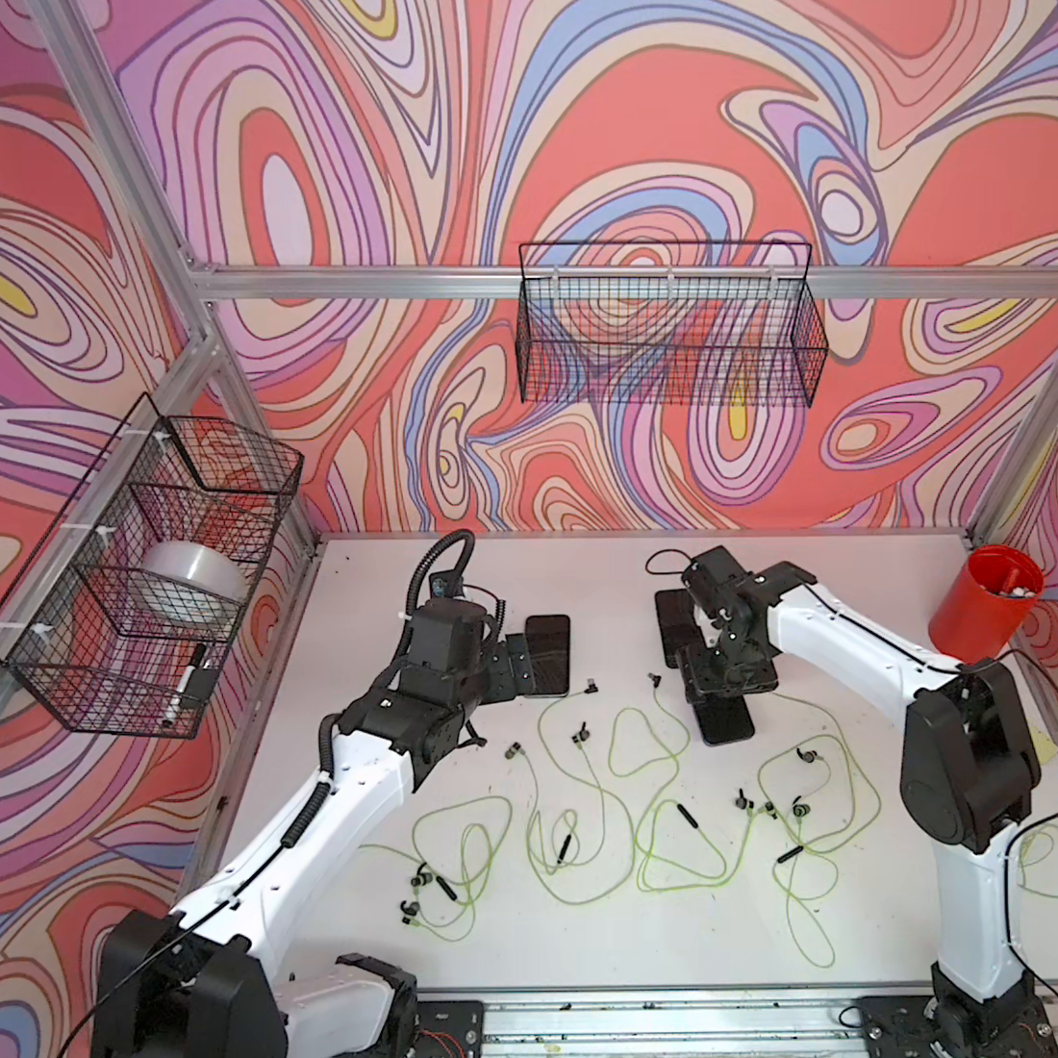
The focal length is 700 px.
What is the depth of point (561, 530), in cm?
126.7
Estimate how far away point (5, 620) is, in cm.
63.8
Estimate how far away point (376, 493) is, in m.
1.197
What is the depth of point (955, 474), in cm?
118.3
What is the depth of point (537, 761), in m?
0.963
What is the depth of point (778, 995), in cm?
78.2
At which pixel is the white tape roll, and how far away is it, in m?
(187, 577), 0.743 m
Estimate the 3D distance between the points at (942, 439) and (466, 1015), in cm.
105.3
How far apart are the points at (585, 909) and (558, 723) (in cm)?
25.2
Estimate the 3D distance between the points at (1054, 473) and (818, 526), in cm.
36.5
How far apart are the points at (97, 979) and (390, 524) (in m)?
0.919
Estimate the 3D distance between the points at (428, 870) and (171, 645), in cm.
39.2
